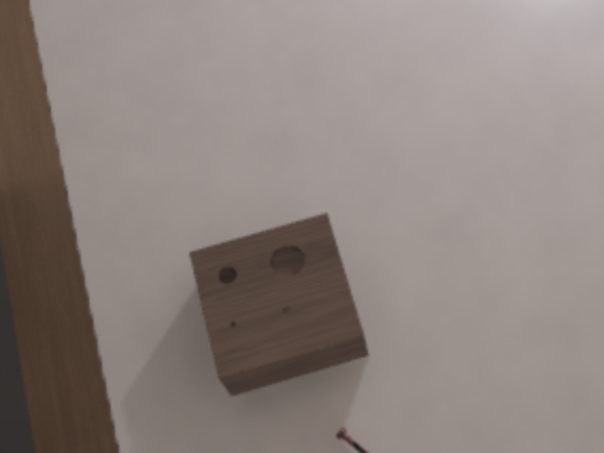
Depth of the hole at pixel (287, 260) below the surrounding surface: 1 cm
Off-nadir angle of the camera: 27°
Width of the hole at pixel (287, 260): 3 cm
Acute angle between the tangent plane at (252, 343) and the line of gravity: 90°
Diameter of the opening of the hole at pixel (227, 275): 2 cm
